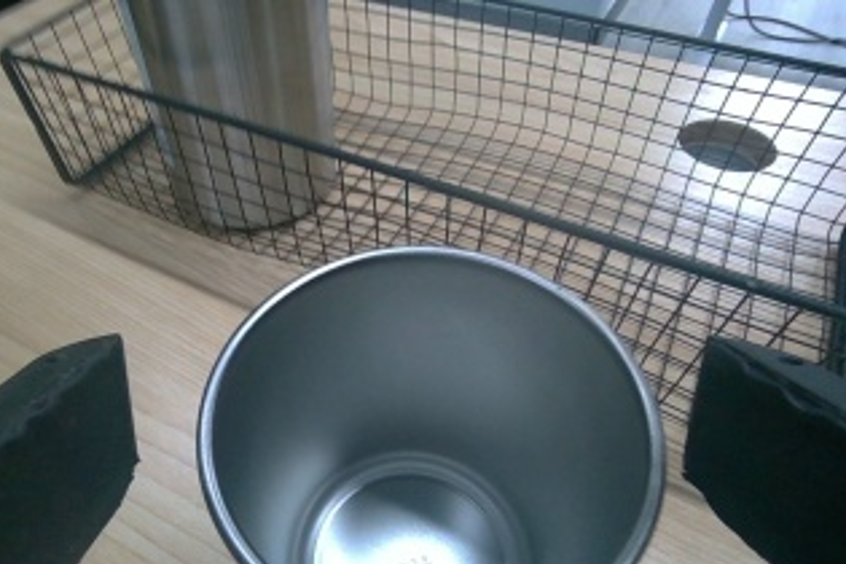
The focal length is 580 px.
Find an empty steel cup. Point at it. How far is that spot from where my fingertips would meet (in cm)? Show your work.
Where the fingertips would meet: at (401, 366), depth ≈ 11.2 cm
Empty steel cup: at (433, 455), depth ≈ 18.6 cm
Ahead = object depth − fingertip depth = 18.6 − 11.2 = 7.4 cm
Right of the fingertips ≈ 1.6 cm
Down from the fingertips ≈ 3.4 cm
Total distance = √(ahead² + right² + down²) = √(7.4² + 1.6² + 3.4²) = 8.3 cm
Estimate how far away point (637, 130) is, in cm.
33.7
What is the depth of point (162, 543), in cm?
19.8
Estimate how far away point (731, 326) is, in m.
0.24
